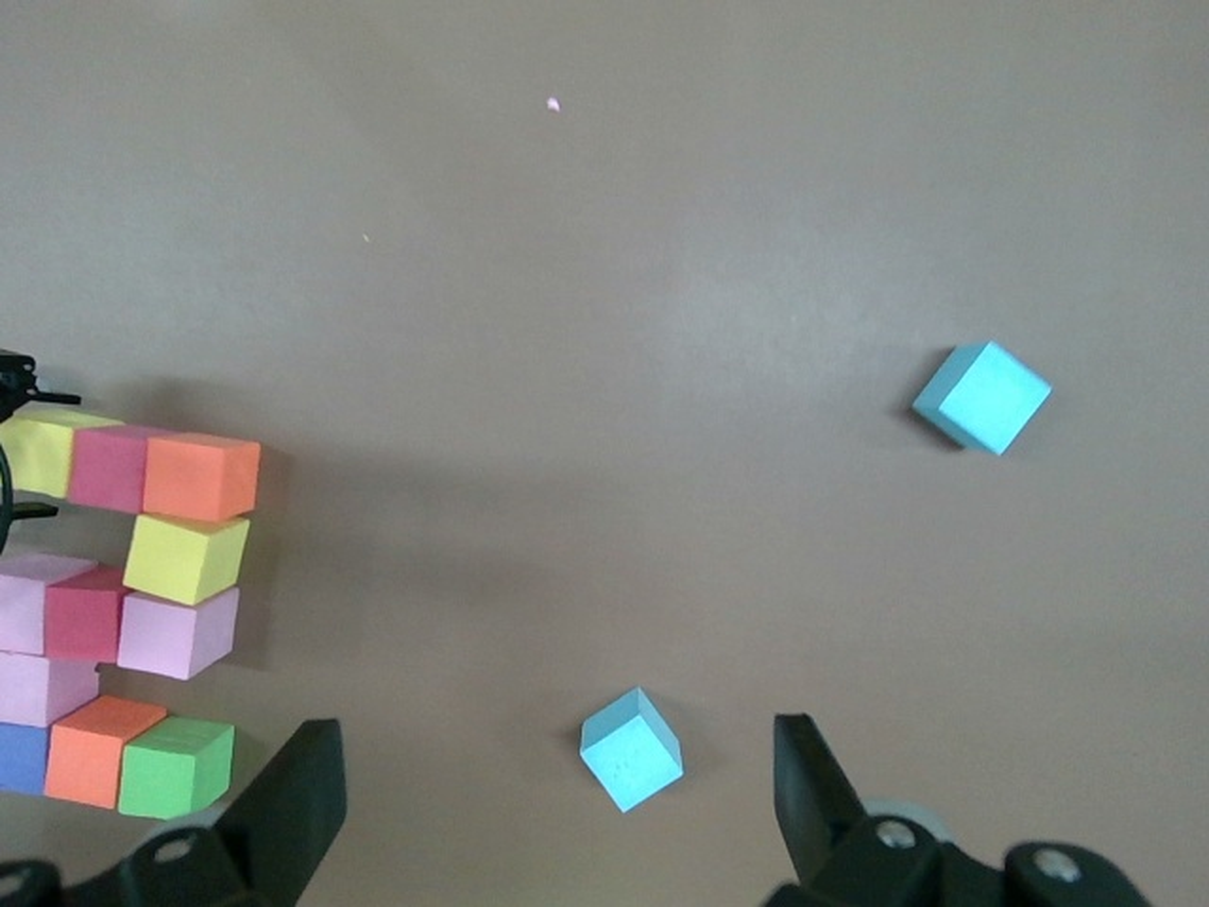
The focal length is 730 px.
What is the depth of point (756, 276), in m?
0.588
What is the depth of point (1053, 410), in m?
0.587
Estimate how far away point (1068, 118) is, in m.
0.563
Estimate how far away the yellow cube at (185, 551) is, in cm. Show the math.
True size ≈ 6.6 cm
Opposite edges: (184, 603), (187, 520)
Apparent size = sqrt((187 - 184)^2 + (603 - 520)^2) = 83 px
Depth = focal length * true size / apparent size = 730 * 6.6 / 83 = 58.0 cm
